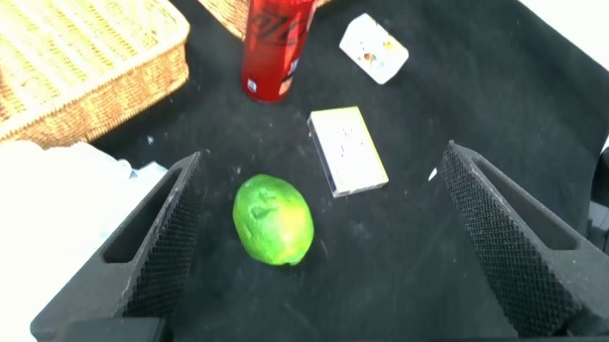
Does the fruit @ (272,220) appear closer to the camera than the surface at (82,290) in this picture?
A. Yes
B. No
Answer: B
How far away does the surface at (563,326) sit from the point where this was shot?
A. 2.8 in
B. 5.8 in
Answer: A
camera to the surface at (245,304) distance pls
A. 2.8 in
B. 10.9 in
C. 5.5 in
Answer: B
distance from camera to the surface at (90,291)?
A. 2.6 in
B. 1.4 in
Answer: A
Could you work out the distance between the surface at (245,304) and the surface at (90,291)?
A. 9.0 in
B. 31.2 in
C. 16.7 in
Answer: A
